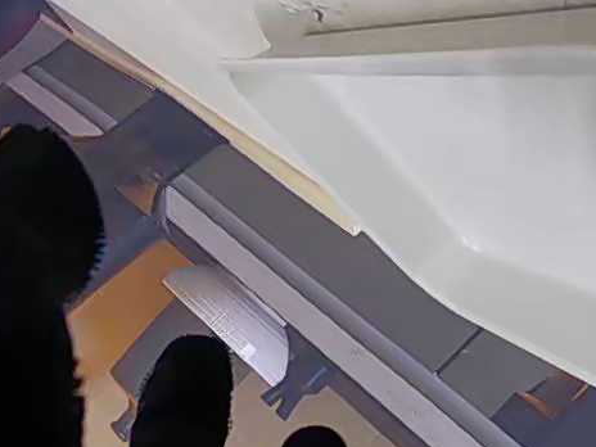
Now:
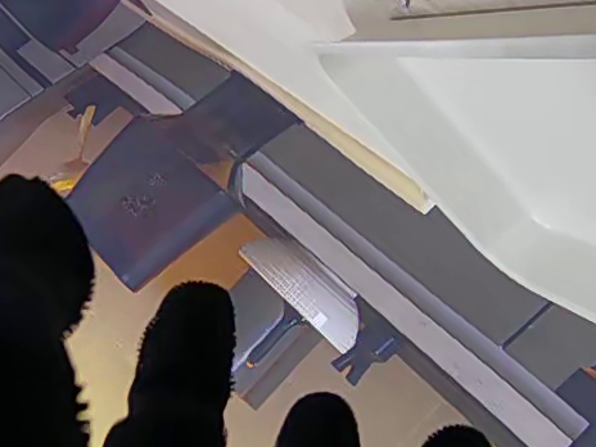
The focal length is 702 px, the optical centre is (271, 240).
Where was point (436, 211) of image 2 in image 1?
[363, 235]
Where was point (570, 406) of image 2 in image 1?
[508, 434]
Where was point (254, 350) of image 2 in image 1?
hidden
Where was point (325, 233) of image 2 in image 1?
[253, 258]
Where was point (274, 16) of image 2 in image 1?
[191, 32]
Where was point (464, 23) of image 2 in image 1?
[377, 37]
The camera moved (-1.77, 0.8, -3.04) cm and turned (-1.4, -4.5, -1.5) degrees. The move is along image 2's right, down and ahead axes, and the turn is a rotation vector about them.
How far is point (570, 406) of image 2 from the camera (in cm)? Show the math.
In image 1: (508, 434)
Lens distortion: small
Corrected for the turn = (508, 434) rotated by (1.4, 4.5, 1.5) degrees = (564, 428)
Parallax in y = 428 - 406 = 22 px
Pixels from centre = 428 - 240 = 188 px
Depth = (focal length * move down - pixels from centre * move ahead) / parallax = (702 * 0.8 - 188 * (-3.04)) / 22 = (561.6 - (-571.52)) / 22 = 1133.12 / 22 = 51.5 cm
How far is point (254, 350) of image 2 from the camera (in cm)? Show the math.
In image 1: hidden, so can't triangulate
Depth ~ 62.1 cm
